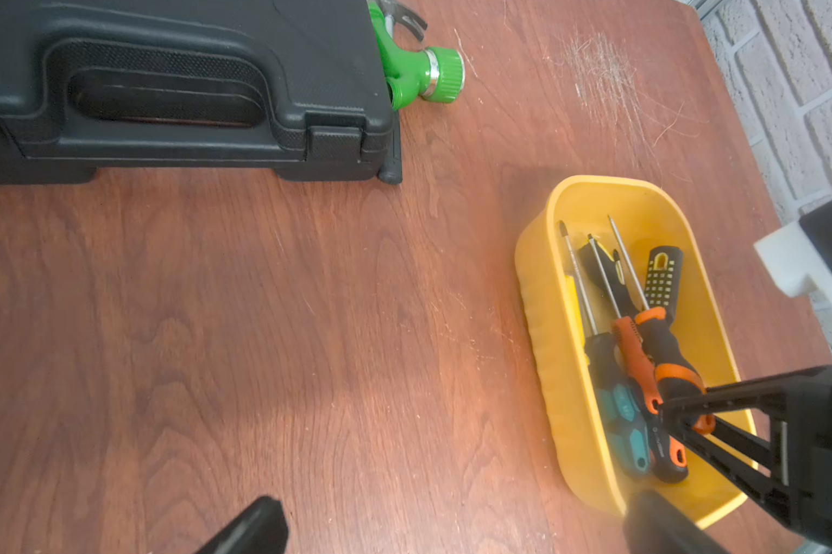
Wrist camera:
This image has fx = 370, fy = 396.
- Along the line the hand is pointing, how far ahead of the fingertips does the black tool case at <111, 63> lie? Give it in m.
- 0.152 m or so.
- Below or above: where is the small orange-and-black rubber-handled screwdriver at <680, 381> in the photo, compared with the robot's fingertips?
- In the photo, the small orange-and-black rubber-handled screwdriver at <680, 381> is above the robot's fingertips.
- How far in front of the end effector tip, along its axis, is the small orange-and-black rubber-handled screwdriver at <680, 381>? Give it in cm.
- Approx. 12.5 cm.
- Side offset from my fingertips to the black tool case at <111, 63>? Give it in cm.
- That's 17.5 cm left.
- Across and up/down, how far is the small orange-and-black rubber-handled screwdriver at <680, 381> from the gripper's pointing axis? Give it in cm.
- It's 14.2 cm right and 6.3 cm down.
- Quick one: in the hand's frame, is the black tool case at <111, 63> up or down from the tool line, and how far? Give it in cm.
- Move the gripper 10.4 cm up.
